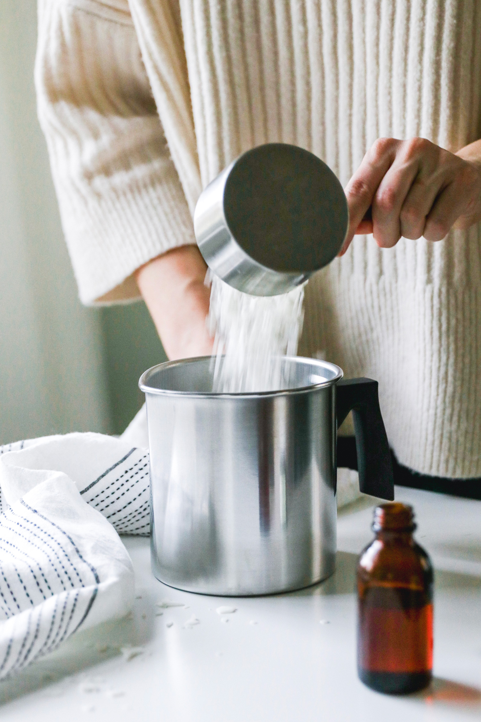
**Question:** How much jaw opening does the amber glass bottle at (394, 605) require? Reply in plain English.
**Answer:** Maybe 3.6 centimeters.

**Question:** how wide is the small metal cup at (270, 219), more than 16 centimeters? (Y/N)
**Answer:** N.

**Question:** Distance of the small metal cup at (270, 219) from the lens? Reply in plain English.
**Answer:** Its depth is about 58.7 centimeters.

